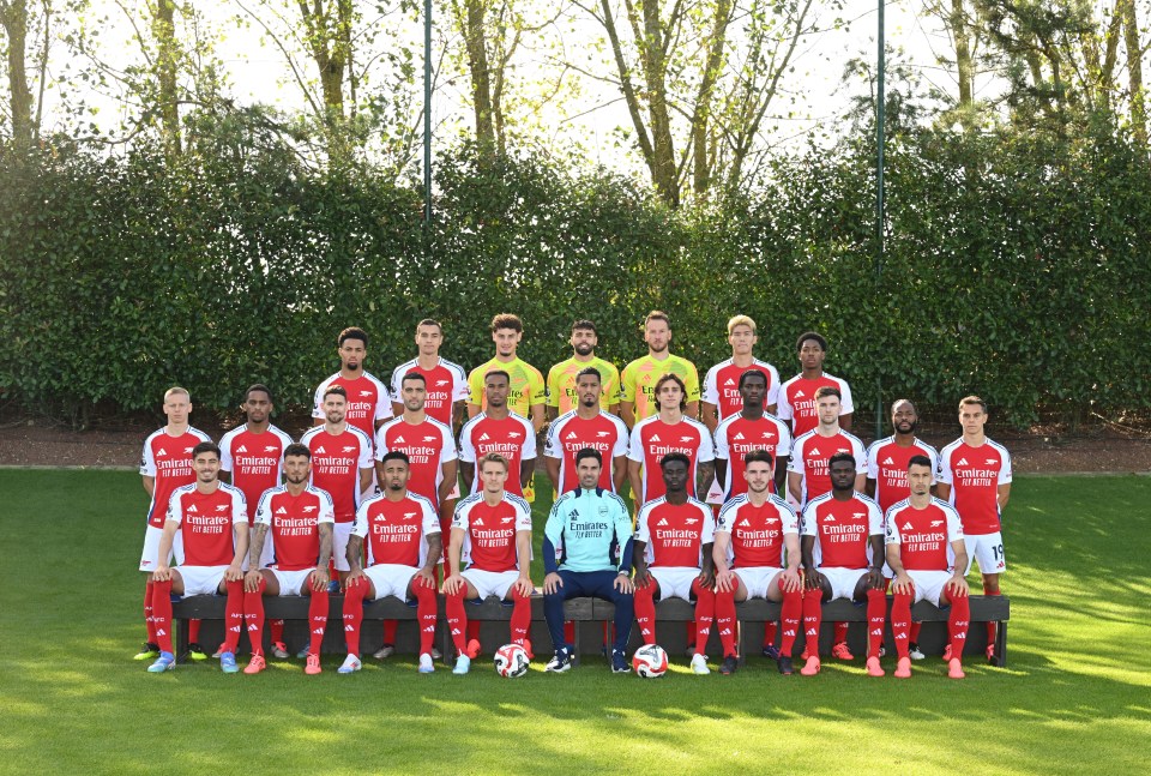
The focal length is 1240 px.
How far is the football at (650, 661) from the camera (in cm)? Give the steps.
Opposite edges: (632, 661), (668, 661)
Real size ≈ 21.0 cm
Size in pixels = 668 − 632 = 36 px
Depth = focal length × real size / size in pixels = 1240 × 21.0 / 36 = 723.3 cm
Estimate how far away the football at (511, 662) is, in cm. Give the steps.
Opposite edges: (493, 660), (530, 660)
Real size ≈ 21.3 cm
Size in pixels = 530 − 493 = 37 px
Depth = focal length × real size / size in pixels = 1240 × 21.3 / 37 = 713.8 cm
